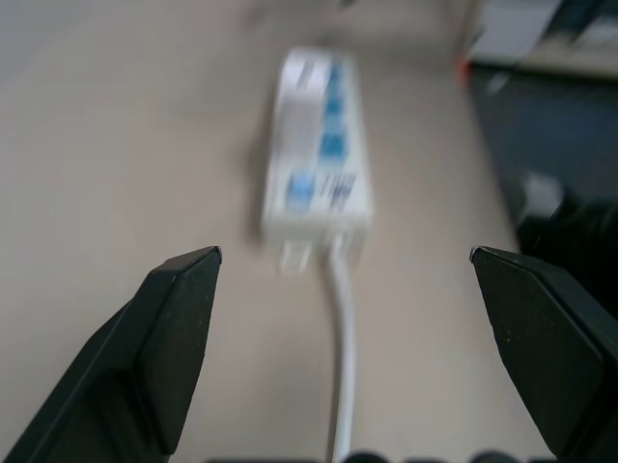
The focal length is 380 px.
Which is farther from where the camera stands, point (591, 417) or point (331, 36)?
point (331, 36)

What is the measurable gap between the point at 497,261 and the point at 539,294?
1.7 cm

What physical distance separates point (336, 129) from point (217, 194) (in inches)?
3.19

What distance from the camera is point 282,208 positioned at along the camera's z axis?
7.76 inches

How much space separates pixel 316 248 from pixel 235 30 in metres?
0.226

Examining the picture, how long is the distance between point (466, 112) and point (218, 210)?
19.7cm

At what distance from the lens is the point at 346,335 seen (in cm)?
17.8

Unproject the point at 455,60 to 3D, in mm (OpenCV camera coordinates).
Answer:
(124, -147, 321)

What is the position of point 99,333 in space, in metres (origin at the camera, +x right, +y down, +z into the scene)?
(-0.035, 0.017, 0.064)

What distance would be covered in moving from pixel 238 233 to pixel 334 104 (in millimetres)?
109

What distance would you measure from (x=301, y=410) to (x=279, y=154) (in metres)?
0.133

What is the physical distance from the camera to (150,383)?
61 mm

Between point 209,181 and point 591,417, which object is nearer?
point 591,417

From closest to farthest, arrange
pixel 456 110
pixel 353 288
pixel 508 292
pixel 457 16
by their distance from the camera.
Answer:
pixel 508 292
pixel 353 288
pixel 456 110
pixel 457 16

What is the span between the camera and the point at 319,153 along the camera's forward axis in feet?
0.715

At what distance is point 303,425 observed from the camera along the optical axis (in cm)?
15.4

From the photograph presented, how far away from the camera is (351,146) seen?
224mm

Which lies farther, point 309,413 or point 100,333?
point 309,413

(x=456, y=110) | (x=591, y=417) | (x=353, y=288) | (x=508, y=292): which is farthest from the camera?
(x=456, y=110)

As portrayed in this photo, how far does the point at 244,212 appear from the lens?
0.212 meters

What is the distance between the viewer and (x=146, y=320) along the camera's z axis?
64 millimetres

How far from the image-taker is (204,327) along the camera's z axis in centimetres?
9.1

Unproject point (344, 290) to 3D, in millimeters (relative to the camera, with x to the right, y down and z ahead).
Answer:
(18, 29, 191)
